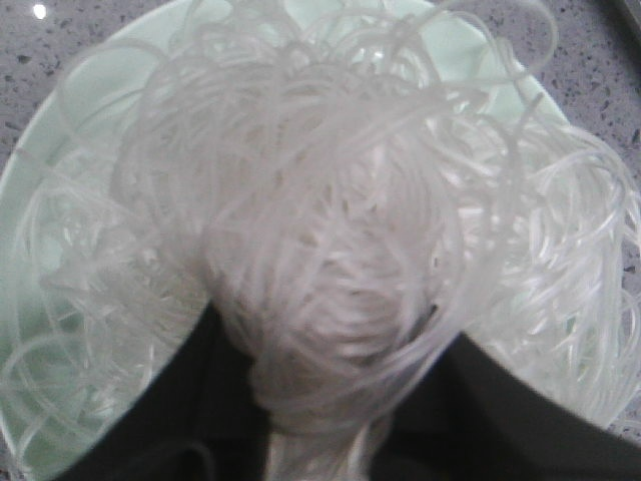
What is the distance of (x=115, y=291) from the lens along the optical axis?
0.418ft

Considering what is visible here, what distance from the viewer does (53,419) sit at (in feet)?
0.43

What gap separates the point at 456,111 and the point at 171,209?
0.272 feet

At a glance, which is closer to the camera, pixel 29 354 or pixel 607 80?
pixel 29 354

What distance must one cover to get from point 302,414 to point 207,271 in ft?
0.12

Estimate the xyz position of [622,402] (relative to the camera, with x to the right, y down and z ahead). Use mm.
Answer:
(99, 60, 162)

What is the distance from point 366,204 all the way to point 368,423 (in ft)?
0.14

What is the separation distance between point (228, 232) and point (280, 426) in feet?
0.12

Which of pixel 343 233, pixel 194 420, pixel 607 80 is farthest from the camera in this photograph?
pixel 607 80

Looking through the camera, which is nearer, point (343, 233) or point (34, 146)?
point (343, 233)

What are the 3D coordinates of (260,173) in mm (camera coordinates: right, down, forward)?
(-13, -9, 103)

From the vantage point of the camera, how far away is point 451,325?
0.09 meters

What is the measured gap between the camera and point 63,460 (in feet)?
0.42

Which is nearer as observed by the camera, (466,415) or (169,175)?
(466,415)

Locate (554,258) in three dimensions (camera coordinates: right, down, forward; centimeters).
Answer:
(6.8, 1.2, 14.5)

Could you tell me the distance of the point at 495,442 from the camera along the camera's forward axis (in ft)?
0.21

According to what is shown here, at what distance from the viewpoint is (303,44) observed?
0.14 m

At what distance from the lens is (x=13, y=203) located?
129 millimetres

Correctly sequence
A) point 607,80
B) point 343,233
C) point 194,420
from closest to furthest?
1. point 194,420
2. point 343,233
3. point 607,80

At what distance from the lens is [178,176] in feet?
0.40

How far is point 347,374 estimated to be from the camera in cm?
8.7

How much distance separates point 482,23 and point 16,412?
17.7cm

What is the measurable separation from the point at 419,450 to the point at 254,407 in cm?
2.7
